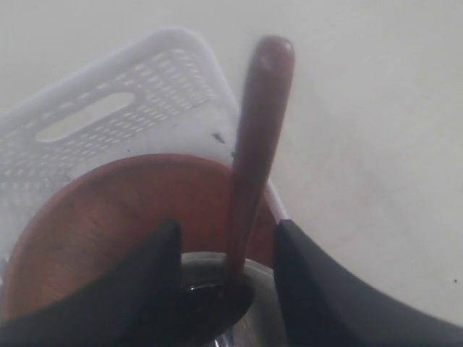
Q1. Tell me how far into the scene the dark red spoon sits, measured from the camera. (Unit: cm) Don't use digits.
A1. twenty-two centimetres

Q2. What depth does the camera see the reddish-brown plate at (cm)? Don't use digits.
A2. eighteen centimetres

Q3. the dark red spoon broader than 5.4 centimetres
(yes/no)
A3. no

